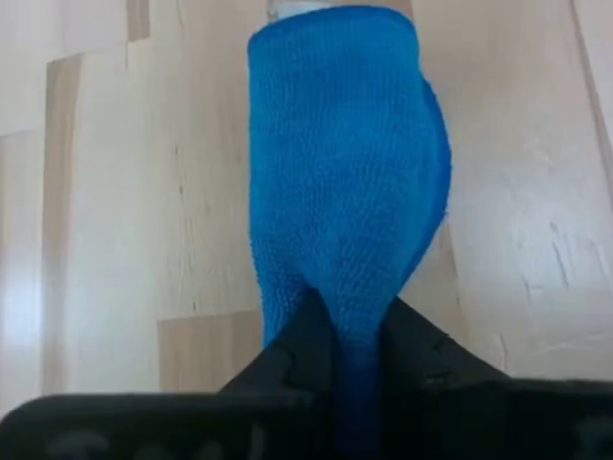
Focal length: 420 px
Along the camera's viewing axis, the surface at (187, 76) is 13.5 cm out.
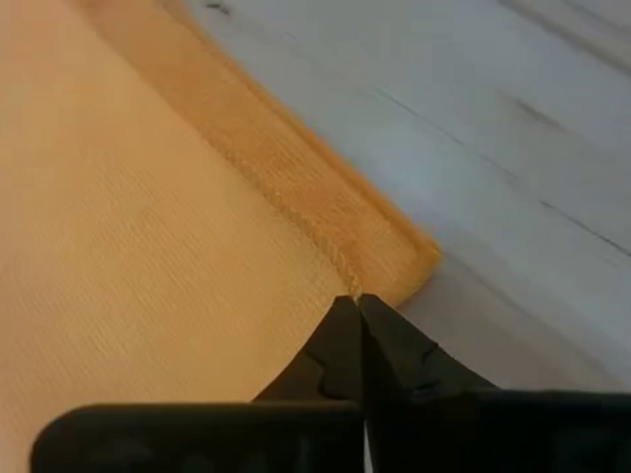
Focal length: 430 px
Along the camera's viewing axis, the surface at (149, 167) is 15.8 cm out.
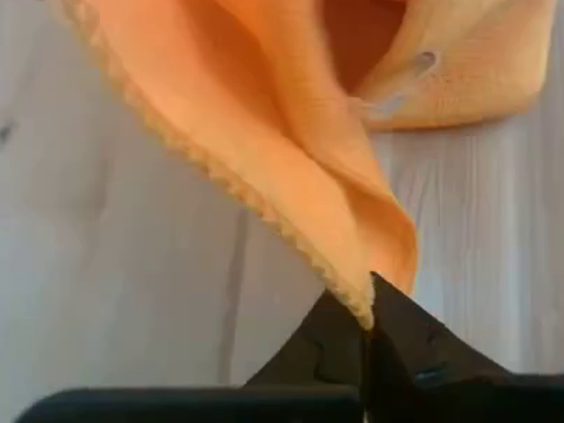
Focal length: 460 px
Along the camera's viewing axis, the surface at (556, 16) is 16.9 cm out.
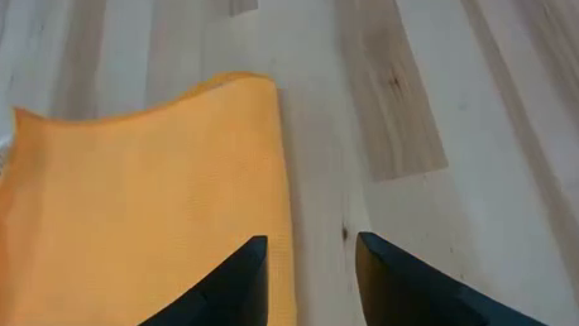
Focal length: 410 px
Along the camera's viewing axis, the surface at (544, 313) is 17.2 cm out.
